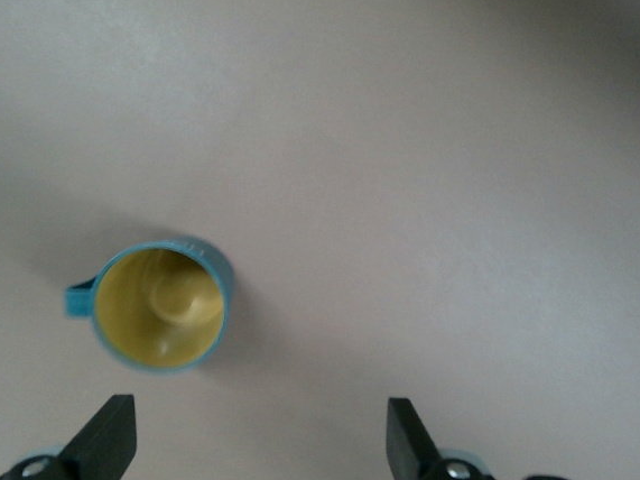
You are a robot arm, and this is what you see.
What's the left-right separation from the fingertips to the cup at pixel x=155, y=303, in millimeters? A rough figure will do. left by 100
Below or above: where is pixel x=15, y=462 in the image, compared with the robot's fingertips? below
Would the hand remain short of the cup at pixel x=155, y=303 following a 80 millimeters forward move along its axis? yes
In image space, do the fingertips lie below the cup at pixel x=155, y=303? yes
